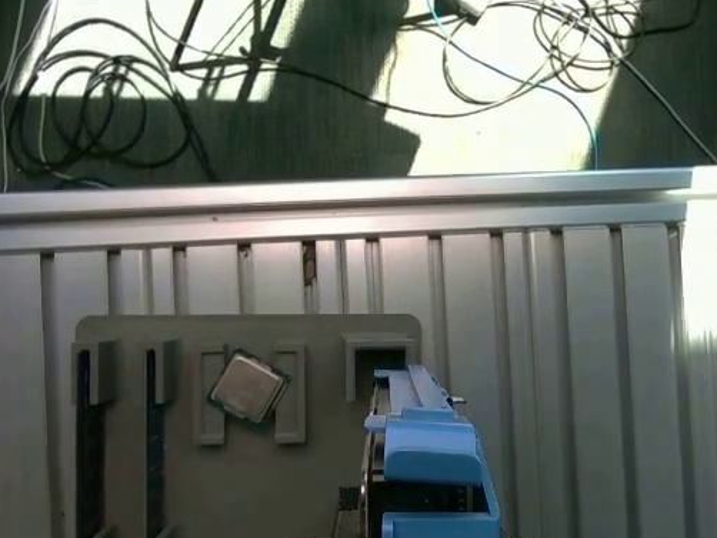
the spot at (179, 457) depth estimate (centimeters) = 33
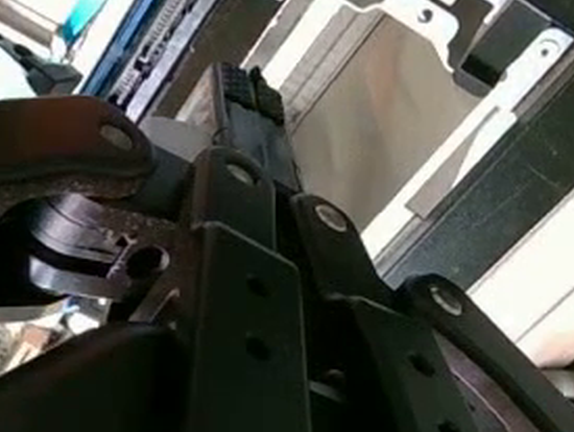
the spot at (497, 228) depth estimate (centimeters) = 19
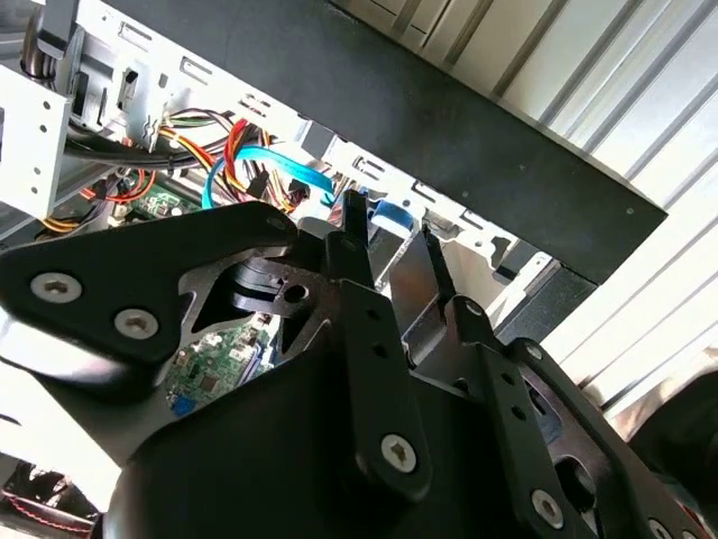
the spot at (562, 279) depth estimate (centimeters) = 18
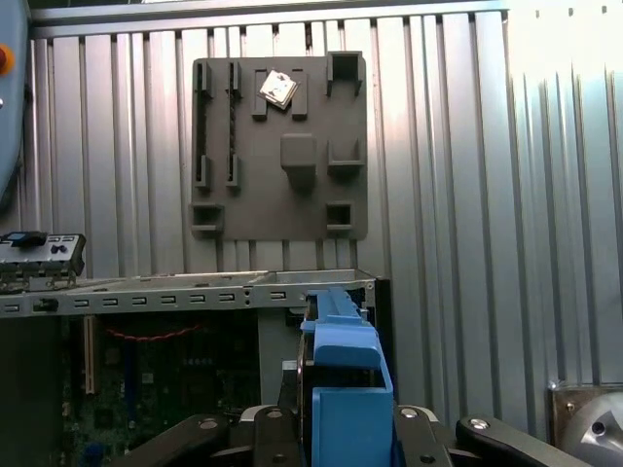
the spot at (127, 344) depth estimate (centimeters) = 44
